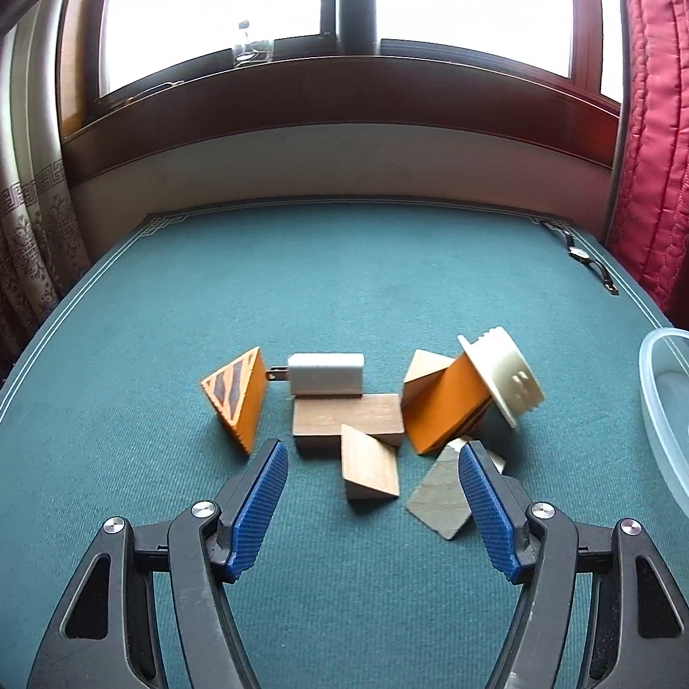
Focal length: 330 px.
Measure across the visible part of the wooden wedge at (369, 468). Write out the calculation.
Real size ~ 3.3 cm
Endpoints: (367, 434), (372, 499)
Apparent size = sqrt((372 - 367)**2 + (499 - 434)**2) = 65 px
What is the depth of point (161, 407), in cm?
18.8
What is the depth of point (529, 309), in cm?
27.4
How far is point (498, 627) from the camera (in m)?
0.106
